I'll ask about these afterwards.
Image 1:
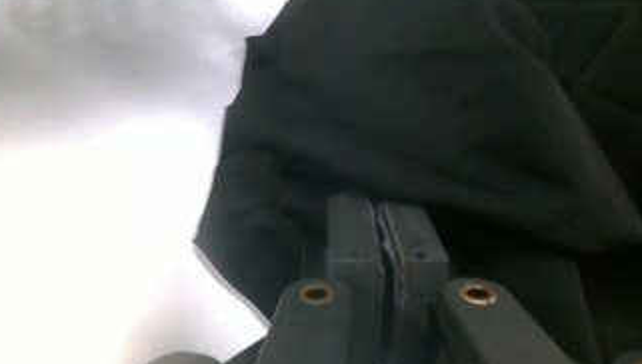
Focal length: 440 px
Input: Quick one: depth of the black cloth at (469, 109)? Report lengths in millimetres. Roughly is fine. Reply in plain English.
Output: About 106 millimetres from the camera.
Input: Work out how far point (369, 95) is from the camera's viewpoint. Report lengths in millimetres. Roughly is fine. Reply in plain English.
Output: Around 112 millimetres.
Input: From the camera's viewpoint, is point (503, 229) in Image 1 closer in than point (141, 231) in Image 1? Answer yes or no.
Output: yes
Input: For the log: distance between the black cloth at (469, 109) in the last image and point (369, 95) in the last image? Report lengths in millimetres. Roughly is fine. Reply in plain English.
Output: Close to 25 millimetres.
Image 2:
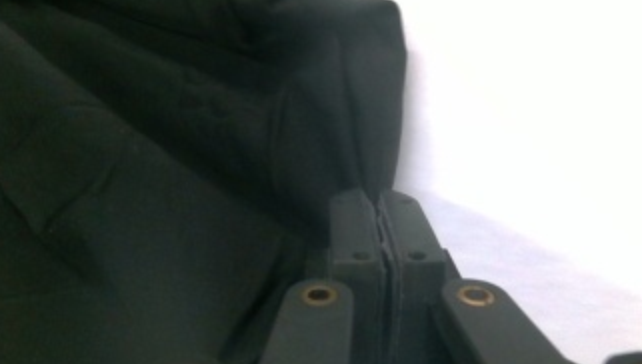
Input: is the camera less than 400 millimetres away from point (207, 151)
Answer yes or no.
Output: yes
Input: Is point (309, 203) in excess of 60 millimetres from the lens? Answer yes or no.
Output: yes
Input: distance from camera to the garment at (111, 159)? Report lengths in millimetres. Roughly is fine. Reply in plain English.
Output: About 149 millimetres.
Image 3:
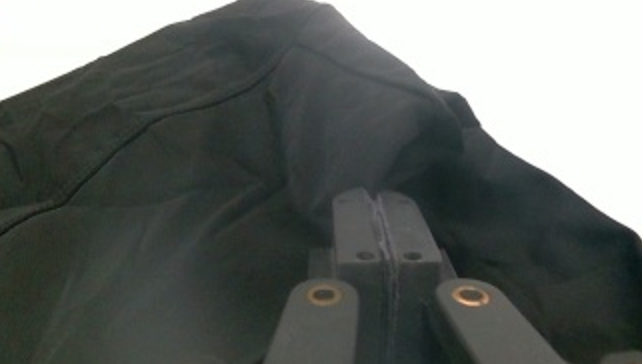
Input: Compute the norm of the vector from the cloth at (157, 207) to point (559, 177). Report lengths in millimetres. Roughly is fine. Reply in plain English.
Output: approx 158 millimetres
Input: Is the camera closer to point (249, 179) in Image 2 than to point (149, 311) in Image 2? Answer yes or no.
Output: no
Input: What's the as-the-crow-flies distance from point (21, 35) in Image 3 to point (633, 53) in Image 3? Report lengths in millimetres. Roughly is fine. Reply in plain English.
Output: About 341 millimetres apart.
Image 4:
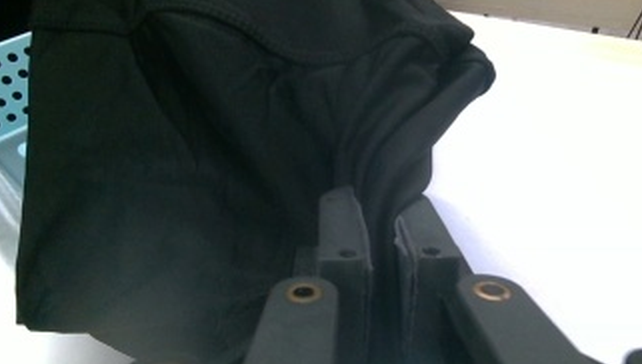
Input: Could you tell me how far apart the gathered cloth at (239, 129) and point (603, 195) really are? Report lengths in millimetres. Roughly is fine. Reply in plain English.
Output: I'd say 226 millimetres.
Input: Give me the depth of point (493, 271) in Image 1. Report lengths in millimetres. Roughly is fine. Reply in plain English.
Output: Depth: 96 millimetres.
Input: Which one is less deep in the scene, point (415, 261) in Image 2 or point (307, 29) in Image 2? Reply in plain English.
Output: The nearer one is point (415, 261) in Image 2.
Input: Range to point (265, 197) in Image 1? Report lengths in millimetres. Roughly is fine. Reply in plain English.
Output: Point (265, 197) in Image 1 sits about 110 millimetres away.
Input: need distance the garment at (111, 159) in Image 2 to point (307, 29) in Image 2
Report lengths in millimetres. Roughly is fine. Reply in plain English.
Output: Roughly 79 millimetres in a straight line.
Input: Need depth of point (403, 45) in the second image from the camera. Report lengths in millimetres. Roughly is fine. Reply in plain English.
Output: 135 millimetres.
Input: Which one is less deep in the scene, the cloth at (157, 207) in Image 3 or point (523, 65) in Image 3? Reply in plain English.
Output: The cloth at (157, 207) in Image 3 is the nearer one.
